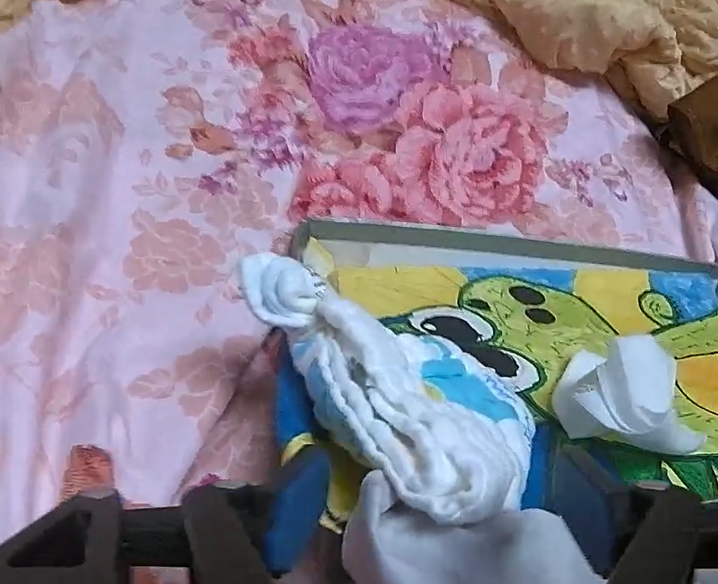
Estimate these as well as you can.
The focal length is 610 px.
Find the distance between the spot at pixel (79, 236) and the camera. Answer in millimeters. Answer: 302 millimeters
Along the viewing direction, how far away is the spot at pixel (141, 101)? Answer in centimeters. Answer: 40.7 centimeters
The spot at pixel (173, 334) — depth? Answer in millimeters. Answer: 287 millimeters
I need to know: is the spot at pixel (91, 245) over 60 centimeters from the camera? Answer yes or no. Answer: no
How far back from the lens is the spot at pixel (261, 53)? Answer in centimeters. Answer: 47.5 centimeters
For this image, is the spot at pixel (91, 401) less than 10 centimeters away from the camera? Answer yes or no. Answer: no
